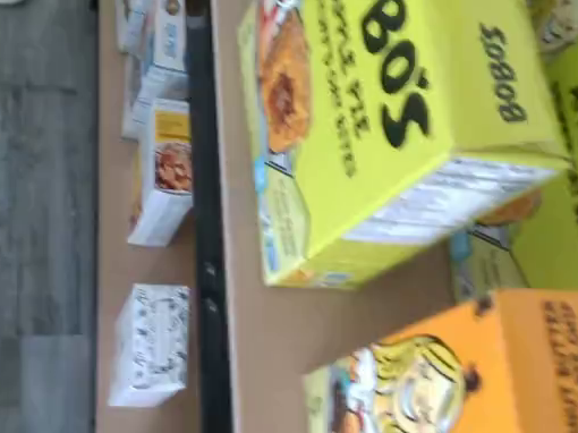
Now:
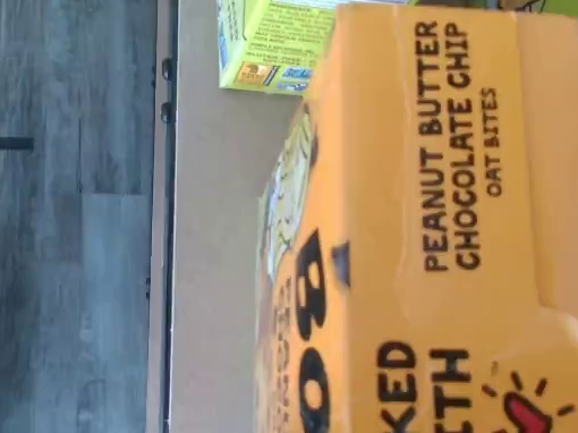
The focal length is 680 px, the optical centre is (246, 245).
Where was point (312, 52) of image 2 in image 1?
[353, 265]
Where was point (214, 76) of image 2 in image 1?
[256, 273]
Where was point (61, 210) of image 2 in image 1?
[0, 355]
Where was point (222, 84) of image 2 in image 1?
[269, 282]
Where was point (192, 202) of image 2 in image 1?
[251, 381]
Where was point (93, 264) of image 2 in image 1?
[33, 409]
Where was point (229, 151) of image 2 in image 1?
[277, 336]
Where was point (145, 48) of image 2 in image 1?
[84, 195]
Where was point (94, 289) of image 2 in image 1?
out of view
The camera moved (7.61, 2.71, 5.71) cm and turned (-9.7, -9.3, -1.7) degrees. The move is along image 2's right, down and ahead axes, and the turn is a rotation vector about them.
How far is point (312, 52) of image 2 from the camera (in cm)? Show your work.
In image 1: (353, 265)
Lens distortion: small
With the camera's turn undone = (353, 265) rotated by (9.7, 9.3, 1.7) degrees = (473, 153)
Disparity in x = 473 - 312 = 161 px
Pixels from centre = 473 - 246 = 227 px
Depth = (focal length × move right - pixels from centre × move ahead) / disparity = (680 × 7.61 - 227 × 5.71) / 161 = (5174.8 - 1296.17) / 161 = 3878.63 / 161 = 24.1 cm
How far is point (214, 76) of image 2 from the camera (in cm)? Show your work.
In image 1: (256, 273)
Lens distortion: small
With the camera's turn undone = (256, 273) rotated by (9.7, 9.3, 1.7) degrees = (369, 159)
Disparity in x = 369 - 214 = 155 px
Pixels from centre = 369 - 246 = 123 px
Depth = (focal length × move right - pixels from centre × move ahead) / disparity = (680 × 7.61 - 123 × 5.71) / 155 = (5174.8 - 702.33) / 155 = 4472.47 / 155 = 28.9 cm
